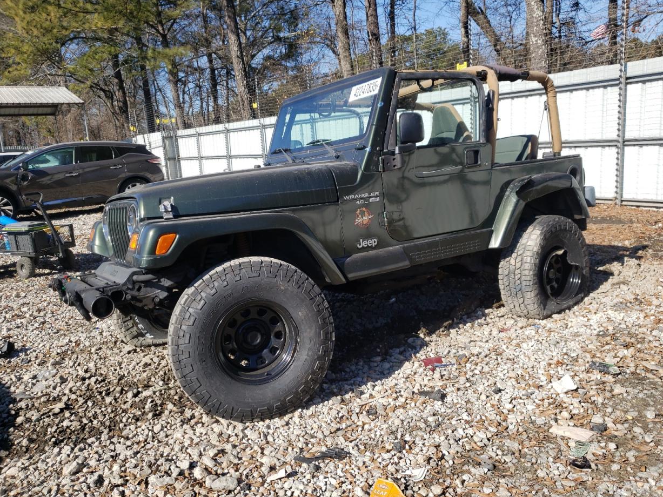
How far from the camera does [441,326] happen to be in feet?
14.8

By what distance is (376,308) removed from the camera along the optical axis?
5.08 m

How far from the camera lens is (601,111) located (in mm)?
9425

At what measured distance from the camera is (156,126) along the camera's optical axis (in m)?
23.4

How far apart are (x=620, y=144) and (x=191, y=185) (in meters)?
8.61

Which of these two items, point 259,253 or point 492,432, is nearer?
point 492,432

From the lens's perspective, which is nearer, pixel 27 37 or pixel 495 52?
pixel 495 52

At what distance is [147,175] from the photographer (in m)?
13.3

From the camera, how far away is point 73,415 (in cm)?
326

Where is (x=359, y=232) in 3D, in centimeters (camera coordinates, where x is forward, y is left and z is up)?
(354, -19, 11)

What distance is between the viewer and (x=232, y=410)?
3.02m

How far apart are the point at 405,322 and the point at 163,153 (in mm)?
19184

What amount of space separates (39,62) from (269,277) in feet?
84.9

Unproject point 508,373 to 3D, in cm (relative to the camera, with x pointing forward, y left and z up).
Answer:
(362, -125, -88)

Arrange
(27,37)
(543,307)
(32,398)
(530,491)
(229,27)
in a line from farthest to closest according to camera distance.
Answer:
(27,37) > (229,27) > (543,307) > (32,398) > (530,491)

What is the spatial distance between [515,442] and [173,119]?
78.0 ft

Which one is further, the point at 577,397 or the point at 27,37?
the point at 27,37

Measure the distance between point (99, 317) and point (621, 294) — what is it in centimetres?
456

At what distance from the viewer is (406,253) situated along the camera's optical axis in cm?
375

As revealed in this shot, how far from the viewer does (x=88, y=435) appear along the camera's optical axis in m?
3.06

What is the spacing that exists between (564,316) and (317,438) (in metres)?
2.72

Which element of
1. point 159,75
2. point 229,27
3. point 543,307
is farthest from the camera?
point 159,75

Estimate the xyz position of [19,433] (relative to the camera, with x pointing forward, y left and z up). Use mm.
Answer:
(3079, 1852, -1098)
